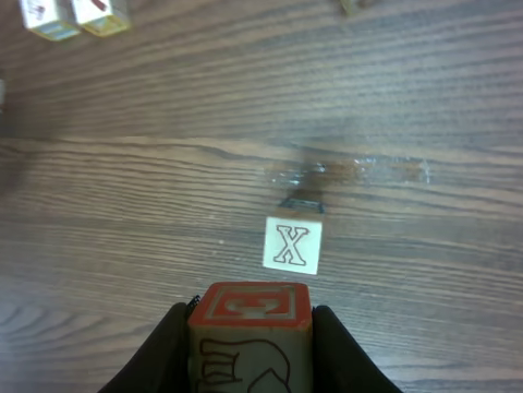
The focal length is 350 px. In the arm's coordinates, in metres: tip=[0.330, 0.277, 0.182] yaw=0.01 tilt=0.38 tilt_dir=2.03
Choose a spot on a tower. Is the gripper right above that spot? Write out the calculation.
Tower: at (292, 245)
Where the gripper would land: (261, 325)
Error right in the picture: about -0.001 m
Error up in the picture: about 0.000 m
Picture right, in the arm's axes = (cos(yaw), sin(yaw)) = (cos(0.01), sin(0.01)) = (1.000, 0.010)
Picture up, in the arm's axes = (-sin(yaw), cos(yaw)) = (-0.010, 1.000)
Move = error right * picture right + error up * picture up = -0.001 * (1.000, 0.010) + 0.000 * (-0.010, 1.000) = (-0.001, 0.000) m
Goal = tip + move = (0.330, 0.277) + (-0.001, 0.000) = (0.329, 0.277) m
Distance to move = sqrt((-0.001)^2 + 0.000^2) = 0.001 m
Lined up (within 0.02 m)? 0.001 < 0.02, so yes
